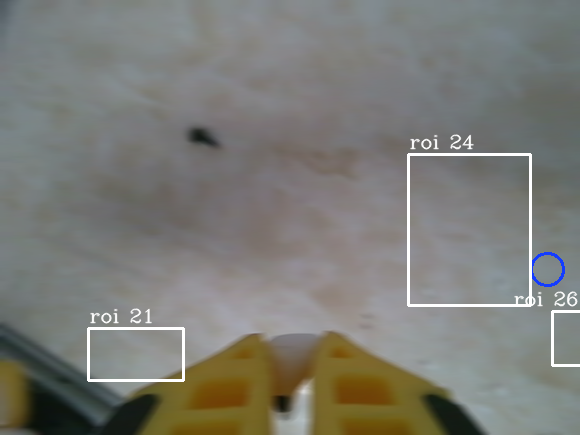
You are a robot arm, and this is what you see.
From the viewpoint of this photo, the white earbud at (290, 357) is 84 mm away.
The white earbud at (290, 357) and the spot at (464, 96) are 271 mm apart.
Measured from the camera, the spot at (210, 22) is 369 mm away.
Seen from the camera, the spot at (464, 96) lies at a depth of 278 mm.
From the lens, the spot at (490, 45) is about 276 mm away.
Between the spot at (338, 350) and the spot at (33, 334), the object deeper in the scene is the spot at (33, 334).
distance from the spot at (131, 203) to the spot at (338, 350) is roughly 349 mm
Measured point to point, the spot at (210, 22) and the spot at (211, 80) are 65 mm apart.
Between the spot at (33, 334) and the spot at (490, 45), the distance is 539 mm.
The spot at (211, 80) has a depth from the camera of 360 mm.
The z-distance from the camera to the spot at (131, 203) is 377 mm.
